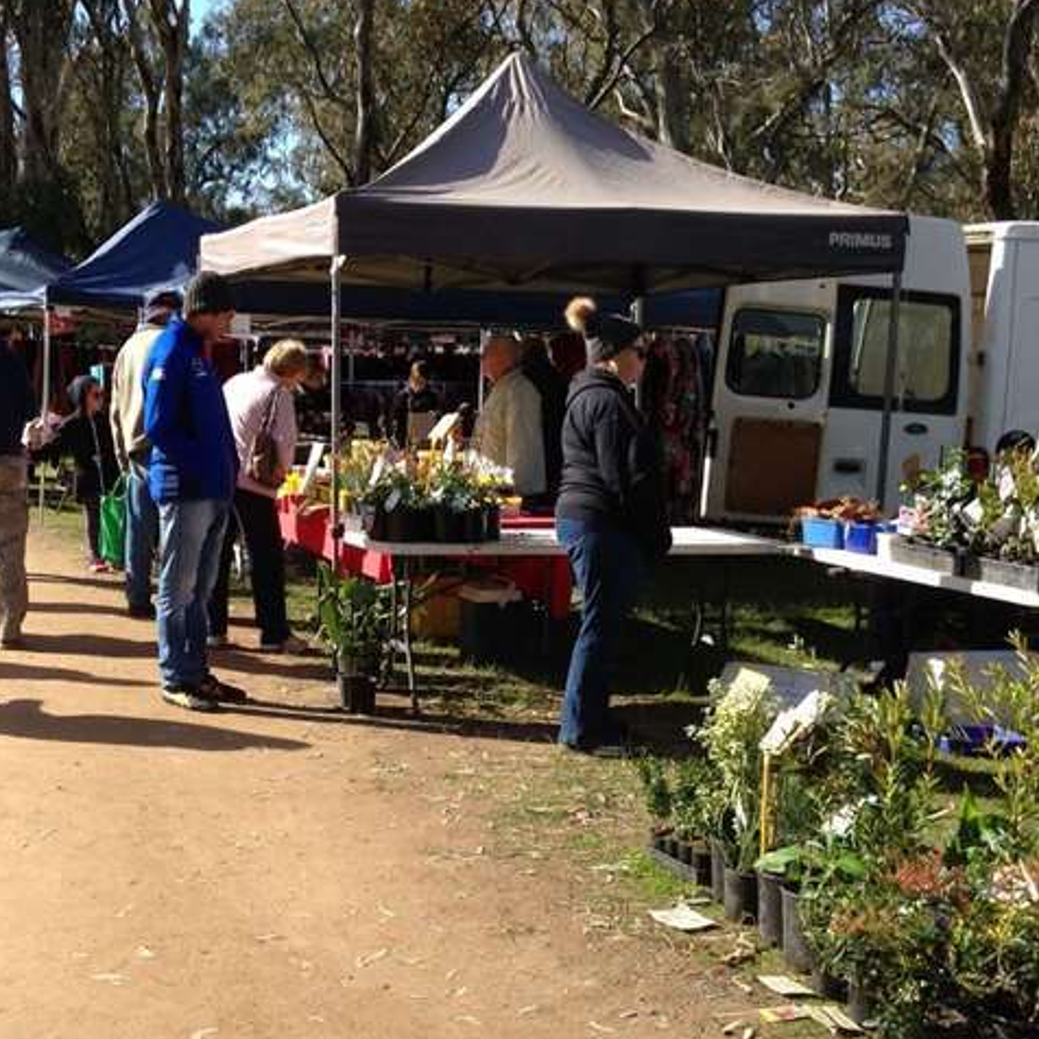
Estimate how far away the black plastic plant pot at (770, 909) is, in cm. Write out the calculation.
Edge pixels: (770, 874), (770, 947)
Actual size ≈ 20.2 cm
Size in pixels = 947 − 874 = 73 px
Focal length ≈ 1570 px
Distance from the camera = focal length × actual size ÷ size in pixels = 1570 × 20.2 ÷ 73 = 434.4 cm
